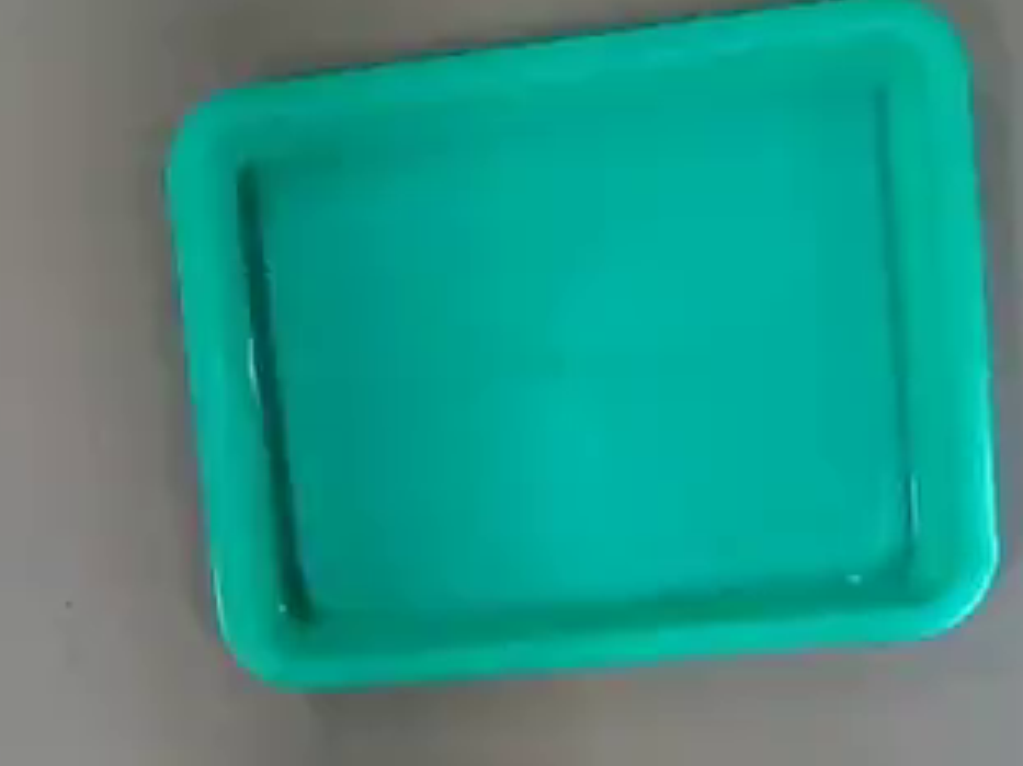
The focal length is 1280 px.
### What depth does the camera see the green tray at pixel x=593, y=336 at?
56.7 centimetres

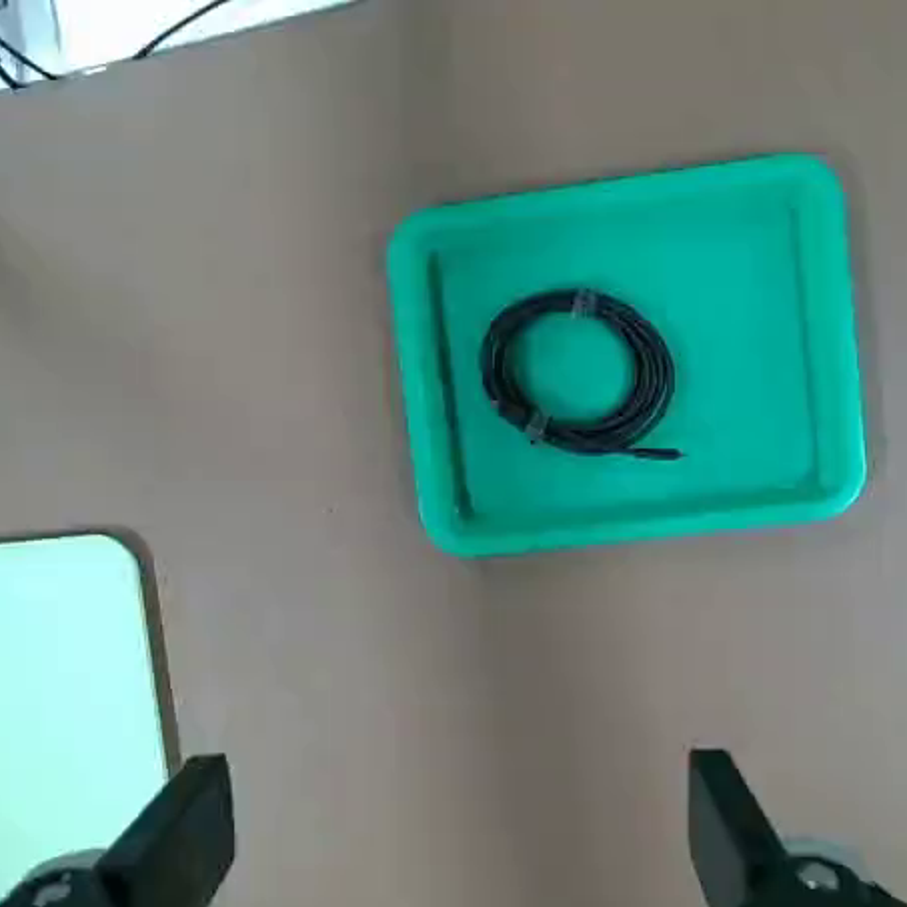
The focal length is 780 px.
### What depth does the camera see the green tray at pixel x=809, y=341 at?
58.5 centimetres

